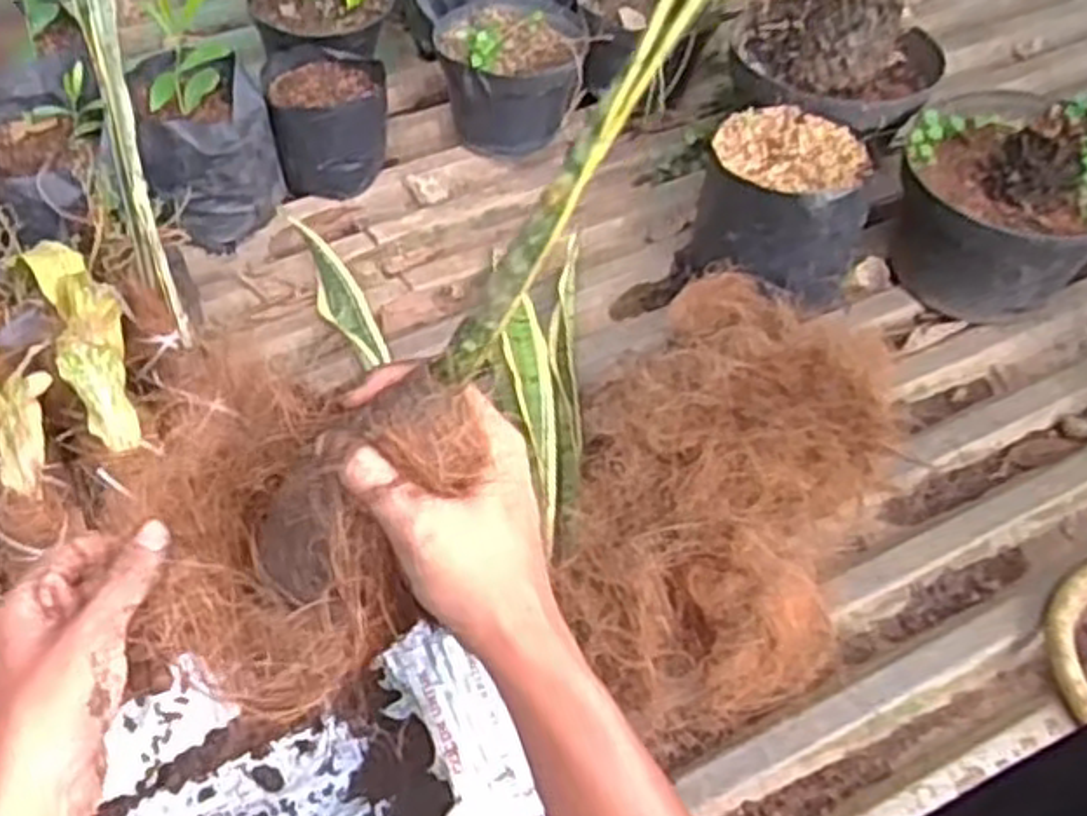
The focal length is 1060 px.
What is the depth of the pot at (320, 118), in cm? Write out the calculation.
Endpoints: (324, 48), (325, 199)
True span: about 16.9 cm
Span in pixels = sqrt((325 - 324)^2 + (199 - 48)^2) = 151 px
Distance from the camera = focal length * true span / span in pixels = 1060 * 16.9 / 151 = 118.6 cm
